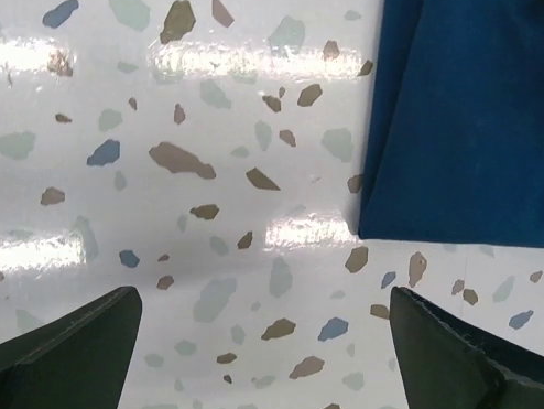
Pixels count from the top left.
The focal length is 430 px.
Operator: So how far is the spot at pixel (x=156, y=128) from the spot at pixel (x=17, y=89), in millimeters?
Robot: roughly 56 mm
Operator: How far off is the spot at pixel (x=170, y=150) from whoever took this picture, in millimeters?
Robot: roughly 199 mm
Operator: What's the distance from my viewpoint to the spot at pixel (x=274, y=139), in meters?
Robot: roughly 0.210 m
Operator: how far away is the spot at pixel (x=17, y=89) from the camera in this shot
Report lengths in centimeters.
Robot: roughly 17.9 cm
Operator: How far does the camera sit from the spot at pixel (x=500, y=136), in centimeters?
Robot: roughly 22.9 cm
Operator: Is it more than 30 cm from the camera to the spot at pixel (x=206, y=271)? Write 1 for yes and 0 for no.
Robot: 0
